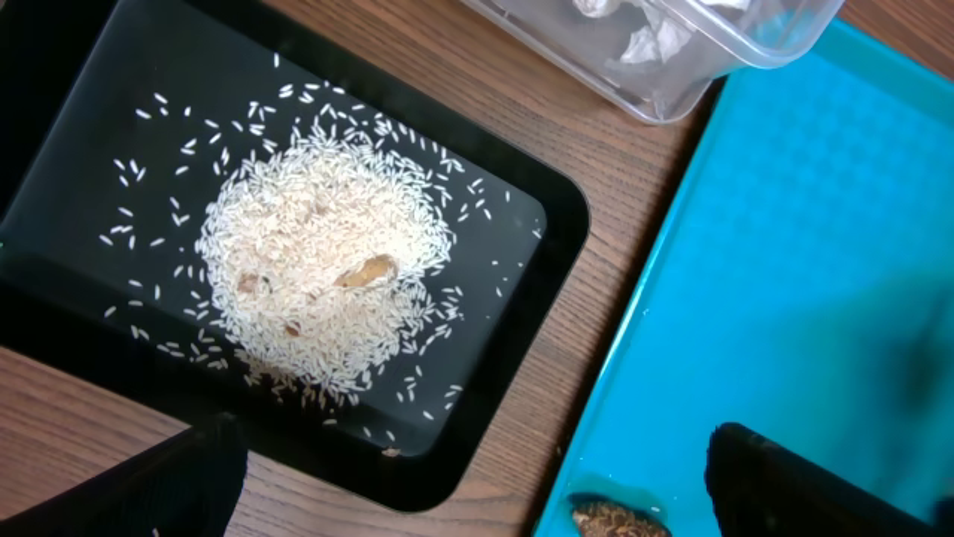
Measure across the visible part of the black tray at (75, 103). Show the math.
Real size ~ 19.3 cm
Opposite edges: (172, 415), (330, 43)
Size in pixels = sqrt((330 - 172)**2 + (415 - 43)**2) = 404 px
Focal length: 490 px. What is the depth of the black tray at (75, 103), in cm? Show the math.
Depth = focal length * real size / size in pixels = 490 * 19.3 / 404 = 23.4 cm
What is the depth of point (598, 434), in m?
0.290
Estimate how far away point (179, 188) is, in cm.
24.6
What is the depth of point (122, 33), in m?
0.237
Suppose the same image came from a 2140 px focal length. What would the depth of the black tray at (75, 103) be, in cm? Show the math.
Depth = focal length * real size / size in pixels = 2140 * 19.3 / 404 = 102.2 cm
